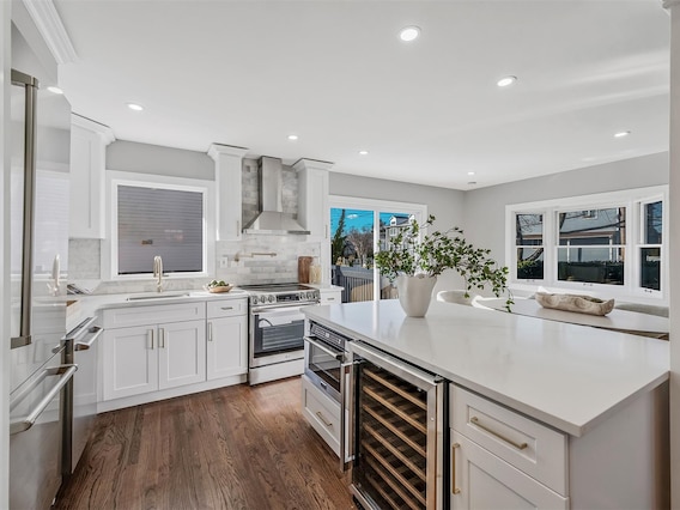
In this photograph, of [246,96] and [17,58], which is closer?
[17,58]

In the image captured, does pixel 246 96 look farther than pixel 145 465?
Yes

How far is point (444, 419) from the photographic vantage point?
1.18 metres

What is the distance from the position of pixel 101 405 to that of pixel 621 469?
3.40 metres

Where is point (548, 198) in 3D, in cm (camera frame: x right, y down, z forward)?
(316, -86, 496)

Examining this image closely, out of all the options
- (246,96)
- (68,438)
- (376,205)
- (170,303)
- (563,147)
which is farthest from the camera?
(376,205)

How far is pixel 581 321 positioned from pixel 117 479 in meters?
3.11

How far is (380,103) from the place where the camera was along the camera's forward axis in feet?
8.50

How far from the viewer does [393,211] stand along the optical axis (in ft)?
17.7

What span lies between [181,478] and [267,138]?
9.52 feet

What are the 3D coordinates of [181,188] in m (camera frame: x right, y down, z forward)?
(-1.78, -0.75, 3.72)

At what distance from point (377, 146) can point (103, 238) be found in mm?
2928

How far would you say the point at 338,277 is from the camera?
4.97 metres

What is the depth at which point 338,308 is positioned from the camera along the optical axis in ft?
7.77

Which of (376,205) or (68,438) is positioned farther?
(376,205)

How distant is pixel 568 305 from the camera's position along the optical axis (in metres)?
2.63

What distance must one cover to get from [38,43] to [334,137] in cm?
225

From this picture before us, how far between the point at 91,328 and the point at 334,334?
1571 millimetres

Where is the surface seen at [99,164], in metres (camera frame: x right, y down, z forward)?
(-2.22, -0.84, 3.07)

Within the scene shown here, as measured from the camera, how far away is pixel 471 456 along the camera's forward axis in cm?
111

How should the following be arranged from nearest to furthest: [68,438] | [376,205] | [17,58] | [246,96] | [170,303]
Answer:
[17,58] → [68,438] → [246,96] → [170,303] → [376,205]

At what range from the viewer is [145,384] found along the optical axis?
288 centimetres

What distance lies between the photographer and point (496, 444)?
1.03m
